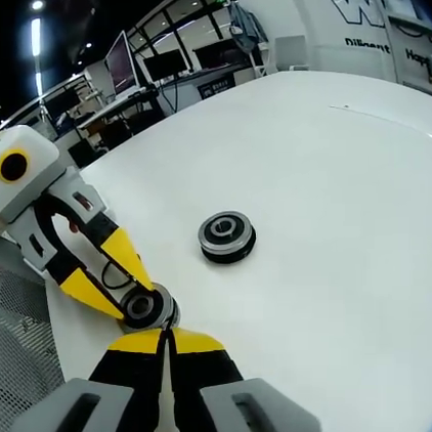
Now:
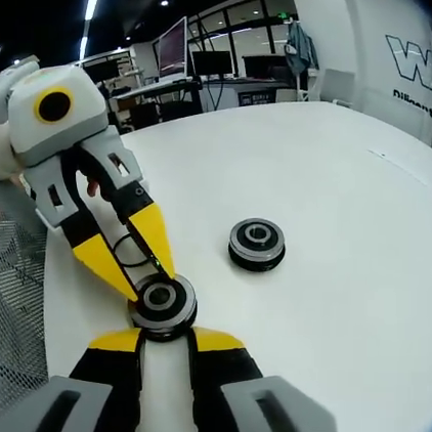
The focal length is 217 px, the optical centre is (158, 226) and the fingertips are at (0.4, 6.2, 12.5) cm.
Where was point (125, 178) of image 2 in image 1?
[91, 212]
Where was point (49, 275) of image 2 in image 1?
[53, 312]
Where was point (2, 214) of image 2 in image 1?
out of view
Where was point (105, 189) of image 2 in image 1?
[79, 225]
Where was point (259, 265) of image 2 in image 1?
[232, 256]
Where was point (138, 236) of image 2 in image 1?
[113, 261]
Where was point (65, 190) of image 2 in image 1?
[43, 237]
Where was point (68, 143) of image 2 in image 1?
[36, 194]
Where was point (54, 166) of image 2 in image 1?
[30, 217]
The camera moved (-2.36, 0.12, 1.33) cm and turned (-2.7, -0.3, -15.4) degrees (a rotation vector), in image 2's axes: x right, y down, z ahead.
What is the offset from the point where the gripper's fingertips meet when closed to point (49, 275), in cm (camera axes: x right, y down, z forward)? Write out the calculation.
In image 1: (53, 312)
Lens distortion: too large to triangulate
Depth by eye ≈ 18.4 cm
Right of the camera ≈ -10.3 cm
Down from the camera ≈ 4.7 cm
From the fingertips = (right, down, depth) - fingertips = (-10.3, 4.7, 18.4) - (0.4, 6.2, 12.5) = (-10.7, -1.5, 5.9) cm
Between the fingers? no
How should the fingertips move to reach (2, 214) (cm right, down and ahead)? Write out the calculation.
In image 1: out of view, so can't triangulate
Depth by eye ≈ 21.3 cm
Right of the camera ≈ -18.8 cm
Down from the camera ≈ -1.5 cm
From the fingertips = (right, down, depth) - fingertips = (-18.8, -1.5, 21.3) - (0.4, 6.2, 12.5) = (-19.2, -7.7, 8.8) cm
Between the fingers? no
